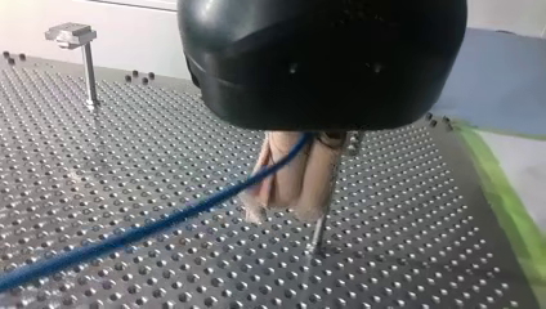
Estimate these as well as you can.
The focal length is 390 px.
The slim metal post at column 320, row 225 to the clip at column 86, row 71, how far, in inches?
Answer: 16.4
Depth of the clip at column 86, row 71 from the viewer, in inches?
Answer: 21.9
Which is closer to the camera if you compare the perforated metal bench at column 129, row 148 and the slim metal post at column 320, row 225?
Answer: slim metal post
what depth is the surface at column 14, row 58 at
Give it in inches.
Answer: 27.8
